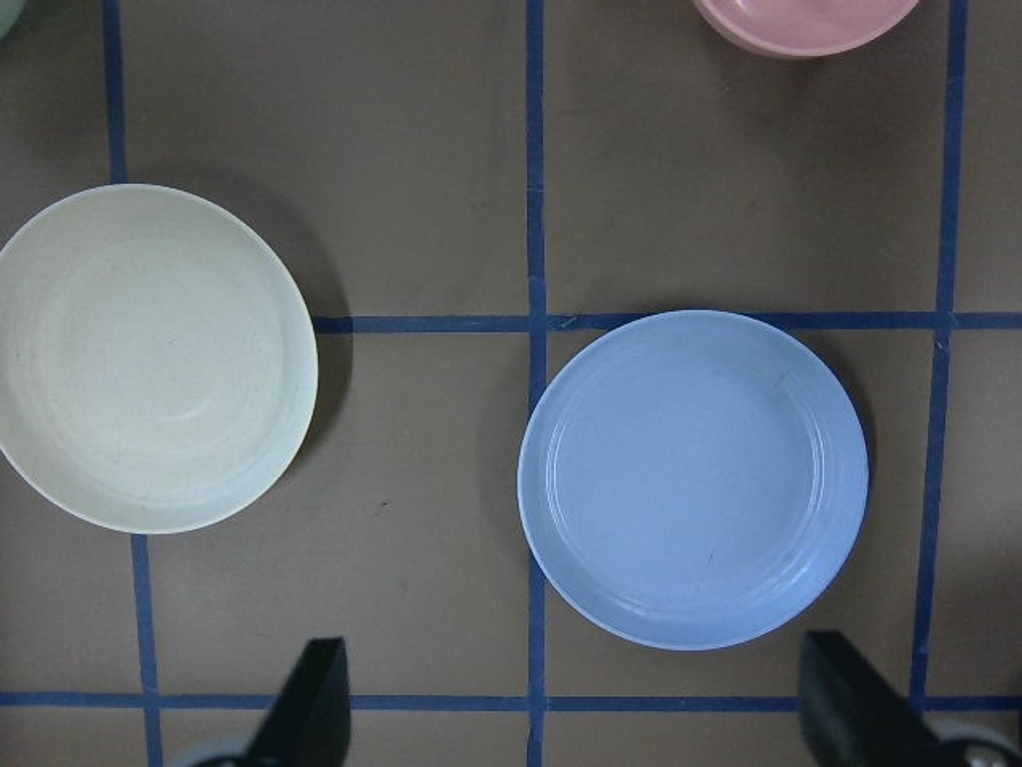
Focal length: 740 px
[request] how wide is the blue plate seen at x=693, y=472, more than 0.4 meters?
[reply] nope
